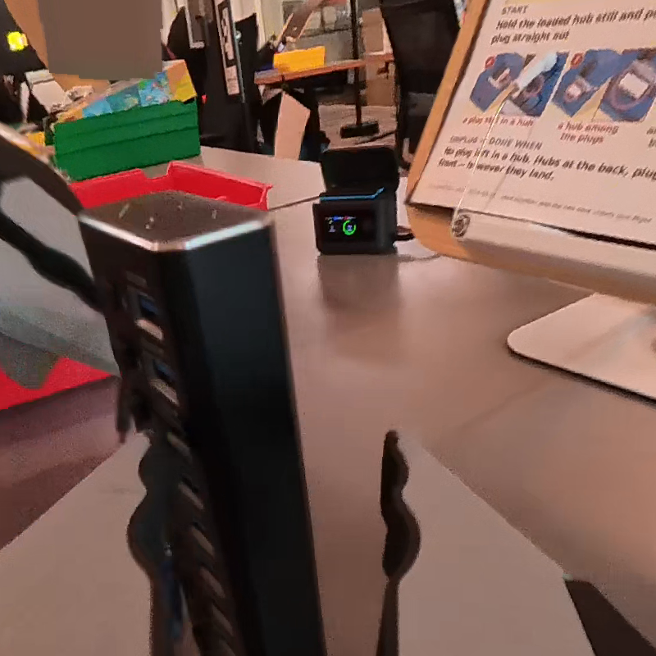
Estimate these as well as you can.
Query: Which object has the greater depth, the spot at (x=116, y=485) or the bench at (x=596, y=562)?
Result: Farther: the bench at (x=596, y=562)
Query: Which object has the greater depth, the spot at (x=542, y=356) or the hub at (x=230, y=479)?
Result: Farther: the spot at (x=542, y=356)
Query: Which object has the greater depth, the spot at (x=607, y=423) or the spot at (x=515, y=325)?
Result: Farther: the spot at (x=515, y=325)
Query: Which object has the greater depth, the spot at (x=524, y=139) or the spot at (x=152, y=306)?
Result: Farther: the spot at (x=524, y=139)
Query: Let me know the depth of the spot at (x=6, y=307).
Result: It's about 0.236 m away.
